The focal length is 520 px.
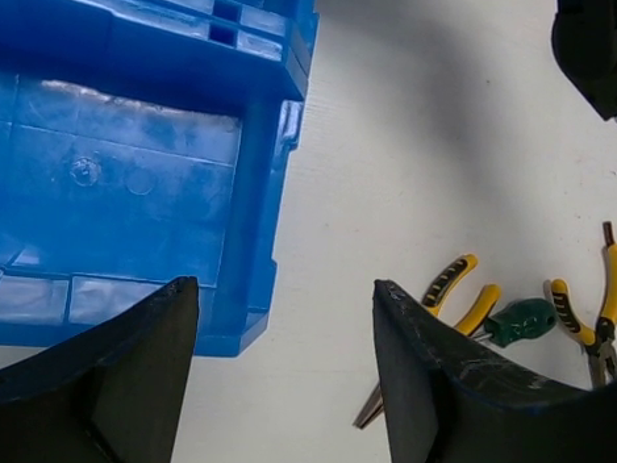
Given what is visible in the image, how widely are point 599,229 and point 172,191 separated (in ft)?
1.338

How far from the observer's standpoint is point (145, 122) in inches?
12.77

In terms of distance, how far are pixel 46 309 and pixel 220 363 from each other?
120mm

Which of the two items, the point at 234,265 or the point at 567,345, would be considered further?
the point at 567,345

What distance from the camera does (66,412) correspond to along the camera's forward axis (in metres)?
0.069

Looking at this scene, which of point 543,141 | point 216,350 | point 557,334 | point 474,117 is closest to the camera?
point 216,350

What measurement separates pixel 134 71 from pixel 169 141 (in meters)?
0.051

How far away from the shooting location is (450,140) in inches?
16.54

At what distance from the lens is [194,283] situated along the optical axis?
14.6 centimetres

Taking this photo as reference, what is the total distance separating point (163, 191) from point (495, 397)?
11.67 inches

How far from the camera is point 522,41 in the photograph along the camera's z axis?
0.439 metres

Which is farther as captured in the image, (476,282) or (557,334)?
(557,334)

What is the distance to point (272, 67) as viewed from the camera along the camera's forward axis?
253mm

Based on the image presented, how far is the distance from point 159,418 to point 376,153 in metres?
0.311

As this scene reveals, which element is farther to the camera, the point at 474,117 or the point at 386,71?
the point at 474,117

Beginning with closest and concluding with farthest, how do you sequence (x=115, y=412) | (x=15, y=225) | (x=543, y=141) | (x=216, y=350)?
(x=115, y=412) < (x=216, y=350) < (x=15, y=225) < (x=543, y=141)

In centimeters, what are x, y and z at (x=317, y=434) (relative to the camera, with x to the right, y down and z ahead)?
(0.7, 15.8, 39.9)

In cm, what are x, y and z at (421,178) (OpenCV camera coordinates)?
(9.0, -4.2, 41.3)

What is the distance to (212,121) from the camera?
34.1 centimetres

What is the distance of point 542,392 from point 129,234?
0.298m

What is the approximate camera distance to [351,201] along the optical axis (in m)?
0.390

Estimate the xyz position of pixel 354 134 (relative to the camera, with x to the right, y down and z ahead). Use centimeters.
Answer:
(3.4, -7.2, 38.5)

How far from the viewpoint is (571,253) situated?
0.491 metres
